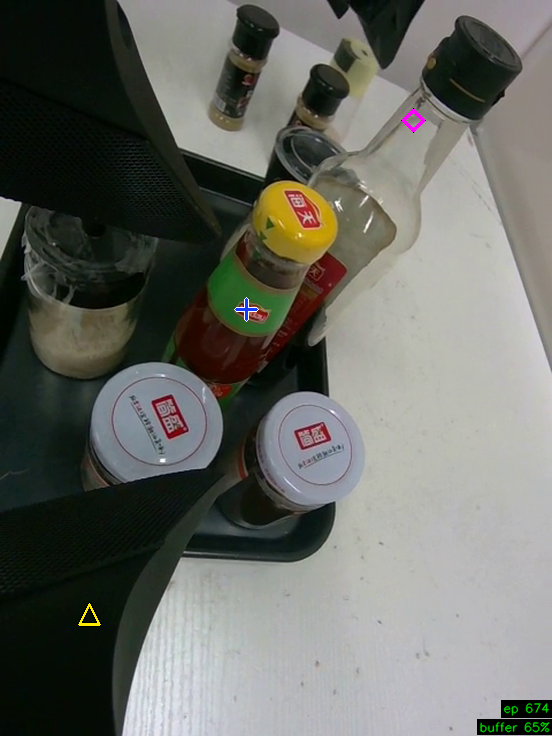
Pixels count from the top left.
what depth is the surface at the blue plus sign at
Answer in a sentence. It's about 0.202 m away.
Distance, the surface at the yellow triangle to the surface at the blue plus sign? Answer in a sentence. The distance is about 0.155 m.
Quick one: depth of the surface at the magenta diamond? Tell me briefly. Approximately 0.185 m.
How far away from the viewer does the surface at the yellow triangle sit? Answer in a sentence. Its depth is about 0.060 m.
